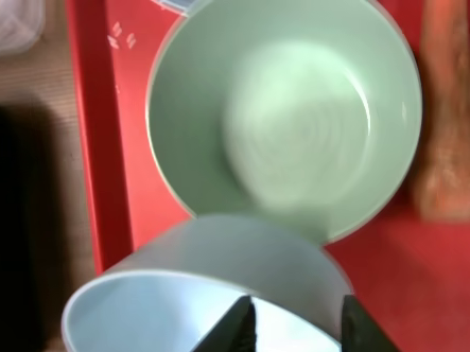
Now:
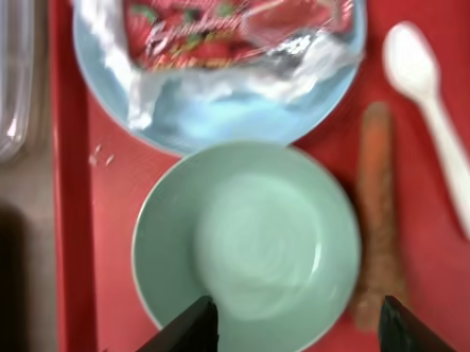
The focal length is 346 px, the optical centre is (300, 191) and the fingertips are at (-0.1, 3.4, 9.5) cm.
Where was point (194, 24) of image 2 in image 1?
out of view
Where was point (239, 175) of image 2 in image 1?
[270, 43]
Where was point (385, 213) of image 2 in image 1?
[461, 71]
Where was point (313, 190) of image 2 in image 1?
[365, 51]
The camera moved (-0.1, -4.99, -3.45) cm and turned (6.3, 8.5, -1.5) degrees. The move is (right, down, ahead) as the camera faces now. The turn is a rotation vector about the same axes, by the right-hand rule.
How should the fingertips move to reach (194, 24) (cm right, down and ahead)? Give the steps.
Same point in image 1: out of view, so can't triangulate
Estimated depth ≈ 19.6 cm
Right of the camera ≈ -6.1 cm
Down from the camera ≈ -9.6 cm
From the fingertips = (right, down, depth) - fingertips = (-6.1, -9.6, 19.6) - (-0.1, 3.4, 9.5) = (-6.0, -13.0, 10.1) cm
Between the fingers? no
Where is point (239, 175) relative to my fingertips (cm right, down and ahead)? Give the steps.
Same point in image 1: (270, 43)
Lens distortion: small
Without the rotation = (270, 43) rotated by (-6.3, -8.5, 1.5) degrees = (223, 82)
Parallax in y = 82 - 175 = -93 px
Pixels from centre = 82 - 191 = -109 px
Depth = (focal length * move down - pixels from centre * move ahead) / parallax = (346 * (-4.99) - (-109) * (-3.45)) / (-93) = (-1726.54 - 376.05) / (-93) = -2102.59 / (-93) = 22.6 cm
Right of the camera = (x - centre x) * depth / focal length = (239 - 300) * 22.6 / 346 = -4.0 cm
Down from the camera = (y - centre y) * depth / focal length = (175 - 191) * 22.6 / 346 = -1.0 cm
From the fingertips = (right, down, depth) - fingertips = (-4.0, -1.0, 22.6) - (-0.1, 3.4, 9.5) = (-3.9, -4.4, 13.1) cm
Between the fingers? no
